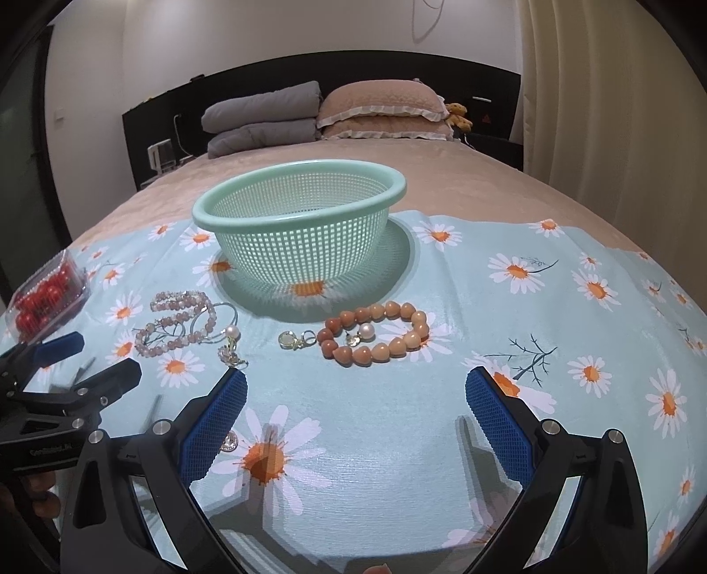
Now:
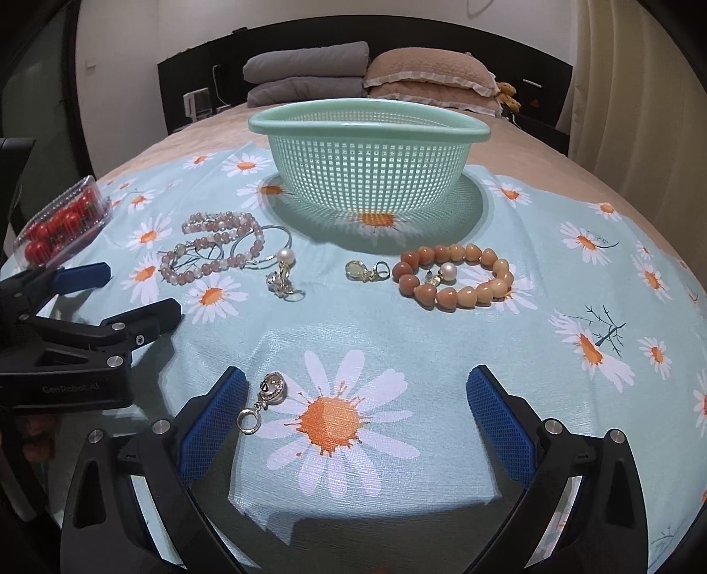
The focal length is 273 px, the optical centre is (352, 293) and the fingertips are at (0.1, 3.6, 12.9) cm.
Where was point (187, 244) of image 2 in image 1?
[156, 322]
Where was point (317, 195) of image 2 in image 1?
[257, 274]
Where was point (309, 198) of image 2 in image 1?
[251, 275]
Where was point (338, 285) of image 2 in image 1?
[273, 355]
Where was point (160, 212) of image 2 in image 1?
[131, 289]
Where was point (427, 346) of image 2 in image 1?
[342, 399]
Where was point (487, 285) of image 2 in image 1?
[401, 338]
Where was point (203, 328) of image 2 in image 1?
[169, 391]
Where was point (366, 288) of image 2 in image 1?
[295, 354]
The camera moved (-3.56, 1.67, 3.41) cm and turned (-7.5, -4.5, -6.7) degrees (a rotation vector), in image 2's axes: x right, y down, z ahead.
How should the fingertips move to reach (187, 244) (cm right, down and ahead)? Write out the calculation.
Same point in image 1: (156, 322)
Lens distortion: too large to triangulate
Depth by eye ≈ 18.1 cm
Right of the camera ≈ -12.8 cm
Down from the camera ≈ -3.8 cm
From the fingertips = (right, down, depth) - fingertips = (-12.8, -3.8, 18.1) - (0.1, 3.6, 12.9) = (-12.9, -7.4, 5.2) cm
If I closed now, would that point be between the fingertips? no
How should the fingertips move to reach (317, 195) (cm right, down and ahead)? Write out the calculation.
Same point in image 1: (257, 274)
Lens distortion: small
With the camera's turn undone = (257, 274) rotated by (7.5, 4.5, 6.7) degrees = (284, 229)
Parallax in y = 229 - 195 = 34 px
Pixels from centre = 229 - 293 = -64 px
Depth = (focal length × move down - pixels from centre × move ahead) / parallax = (273 × 1.67 - (-64) × 3.41) / 34 = (455.91 - (-218.24)) / 34 = 674.15 / 34 = 19.8 cm
Right of the camera ≈ -2.7 cm
Down from the camera ≈ -7.5 cm
From the fingertips = (right, down, depth) - fingertips = (-2.7, -7.5, 19.8) - (0.1, 3.6, 12.9) = (-2.8, -11.1, 6.9) cm
If I closed now, would that point be between the fingertips? no
